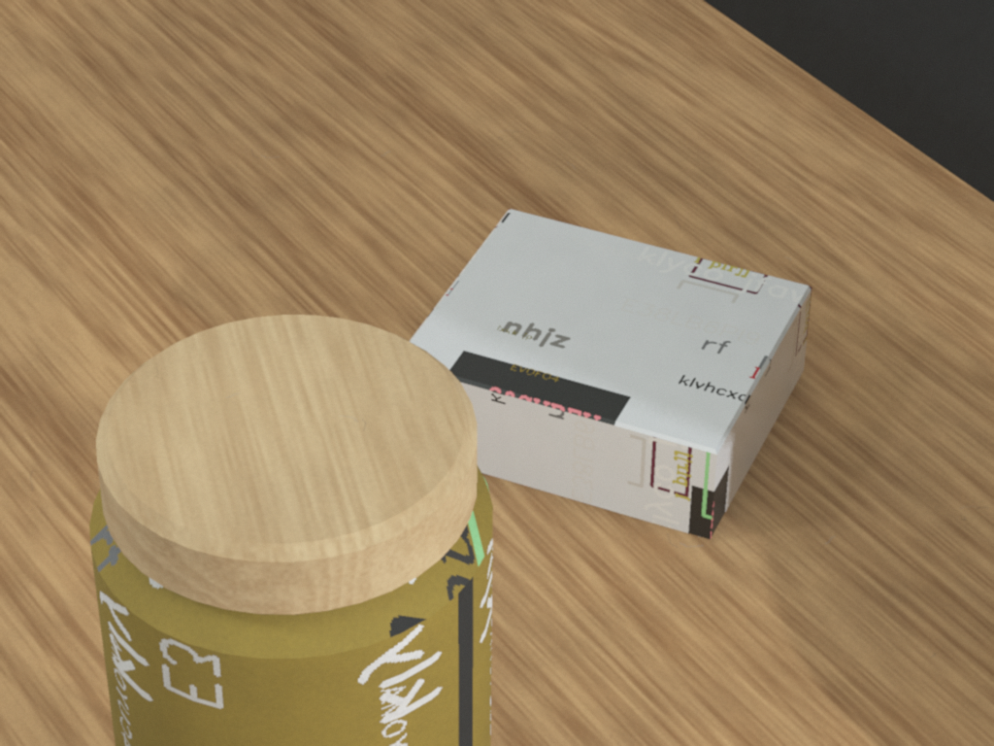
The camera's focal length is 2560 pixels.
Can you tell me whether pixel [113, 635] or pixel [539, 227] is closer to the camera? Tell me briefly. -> Going with pixel [113, 635].
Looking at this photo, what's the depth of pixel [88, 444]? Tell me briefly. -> 643 millimeters from the camera.
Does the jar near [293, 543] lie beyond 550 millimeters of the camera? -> No
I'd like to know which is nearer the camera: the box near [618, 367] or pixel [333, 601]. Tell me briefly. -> That's pixel [333, 601].
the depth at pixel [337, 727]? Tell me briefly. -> I'd estimate 410 millimeters.
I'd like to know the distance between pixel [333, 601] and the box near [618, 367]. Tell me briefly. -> Close to 236 millimeters.
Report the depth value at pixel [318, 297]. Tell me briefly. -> It's about 691 millimeters away.
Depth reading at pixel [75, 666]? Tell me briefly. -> 582 millimeters or so.
